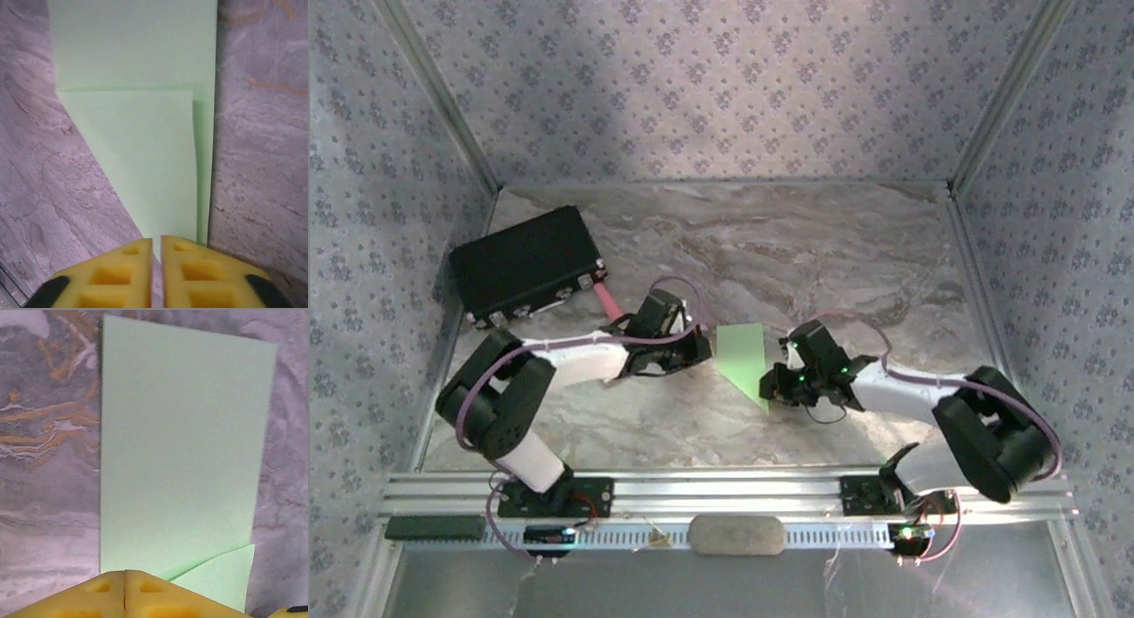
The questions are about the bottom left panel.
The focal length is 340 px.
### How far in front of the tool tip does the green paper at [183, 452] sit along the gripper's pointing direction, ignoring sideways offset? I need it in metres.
0.063 m along the approach axis.

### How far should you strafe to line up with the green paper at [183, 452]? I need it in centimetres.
My estimate is 2.6 cm right.

